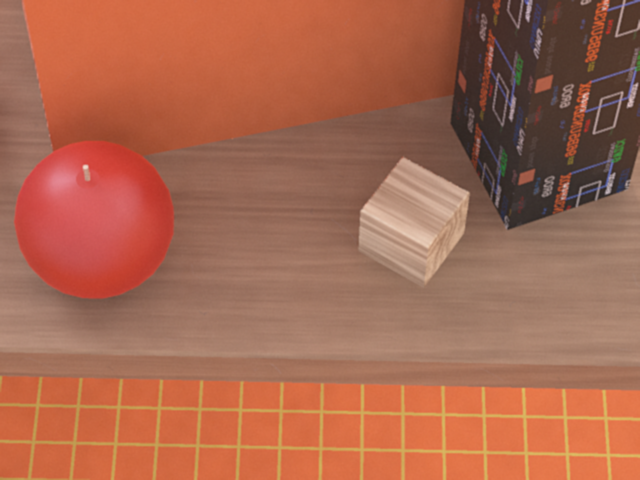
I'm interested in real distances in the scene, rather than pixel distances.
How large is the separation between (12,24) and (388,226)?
26.6 centimetres

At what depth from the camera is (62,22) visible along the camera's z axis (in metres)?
0.892

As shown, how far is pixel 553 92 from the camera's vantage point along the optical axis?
881 millimetres

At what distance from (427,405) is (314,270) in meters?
0.857

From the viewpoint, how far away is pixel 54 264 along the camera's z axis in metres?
0.905

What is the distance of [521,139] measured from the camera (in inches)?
35.77

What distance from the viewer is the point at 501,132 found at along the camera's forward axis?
934 millimetres

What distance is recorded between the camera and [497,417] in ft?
5.886

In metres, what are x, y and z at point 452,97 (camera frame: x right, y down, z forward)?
(0.074, -0.079, 1.023)

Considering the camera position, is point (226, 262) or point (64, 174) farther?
point (226, 262)

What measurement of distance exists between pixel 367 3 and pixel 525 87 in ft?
0.346

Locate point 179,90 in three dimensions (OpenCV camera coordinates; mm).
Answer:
(-73, -78, 960)

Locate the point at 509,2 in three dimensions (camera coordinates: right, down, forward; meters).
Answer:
(0.089, -0.111, 0.863)

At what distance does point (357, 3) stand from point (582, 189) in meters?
0.155

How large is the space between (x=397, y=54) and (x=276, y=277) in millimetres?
136

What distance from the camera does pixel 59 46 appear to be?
0.906 metres

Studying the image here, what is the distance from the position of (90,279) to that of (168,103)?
0.114m

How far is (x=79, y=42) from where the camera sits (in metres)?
0.907

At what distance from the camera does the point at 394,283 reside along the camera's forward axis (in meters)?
0.959
